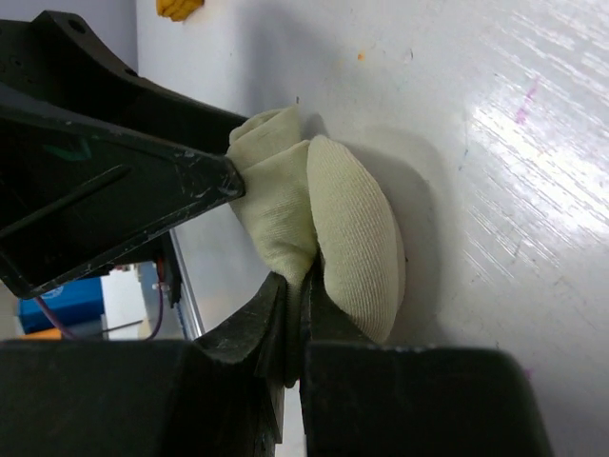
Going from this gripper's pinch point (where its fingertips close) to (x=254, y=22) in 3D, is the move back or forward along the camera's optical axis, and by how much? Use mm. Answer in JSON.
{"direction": "forward", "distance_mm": 31}

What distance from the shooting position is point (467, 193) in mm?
88

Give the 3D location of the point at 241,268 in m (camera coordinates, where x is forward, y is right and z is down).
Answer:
(0.244, -0.046, 0.028)

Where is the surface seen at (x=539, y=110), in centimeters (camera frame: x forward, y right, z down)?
(7.2, 4.4, -2.2)

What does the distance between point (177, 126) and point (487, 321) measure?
0.484 ft

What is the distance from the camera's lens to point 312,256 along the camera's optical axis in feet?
0.41

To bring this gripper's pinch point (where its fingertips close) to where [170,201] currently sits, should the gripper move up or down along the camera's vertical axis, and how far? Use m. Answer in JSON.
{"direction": "up", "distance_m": 0.027}

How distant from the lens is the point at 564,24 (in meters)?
0.07

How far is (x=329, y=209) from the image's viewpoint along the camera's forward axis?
0.338ft

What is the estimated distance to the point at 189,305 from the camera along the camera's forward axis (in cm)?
40.9

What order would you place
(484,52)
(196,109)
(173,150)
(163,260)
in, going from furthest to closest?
(163,260) > (196,109) > (173,150) > (484,52)

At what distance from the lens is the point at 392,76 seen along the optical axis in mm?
105

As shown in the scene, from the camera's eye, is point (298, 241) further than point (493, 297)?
Yes

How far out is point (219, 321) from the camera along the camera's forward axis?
0.31m

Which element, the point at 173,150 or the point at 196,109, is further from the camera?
the point at 196,109

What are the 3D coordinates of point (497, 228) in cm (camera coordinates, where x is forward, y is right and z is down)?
(8.3, 4.1, 0.0)

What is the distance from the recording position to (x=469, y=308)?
0.09 m

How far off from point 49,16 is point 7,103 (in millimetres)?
78

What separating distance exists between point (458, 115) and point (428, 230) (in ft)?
0.10

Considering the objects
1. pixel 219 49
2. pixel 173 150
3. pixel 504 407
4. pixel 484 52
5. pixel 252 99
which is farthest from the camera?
pixel 219 49

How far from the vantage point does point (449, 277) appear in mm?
96

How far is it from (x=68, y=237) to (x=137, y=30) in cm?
51.6

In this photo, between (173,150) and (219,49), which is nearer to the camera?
(173,150)

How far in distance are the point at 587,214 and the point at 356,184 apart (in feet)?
0.17

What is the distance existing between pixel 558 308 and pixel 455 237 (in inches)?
1.07

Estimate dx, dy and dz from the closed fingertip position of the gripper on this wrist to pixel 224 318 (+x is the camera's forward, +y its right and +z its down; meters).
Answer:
(0.150, -0.065, 0.055)

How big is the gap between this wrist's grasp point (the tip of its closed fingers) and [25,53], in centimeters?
14.9
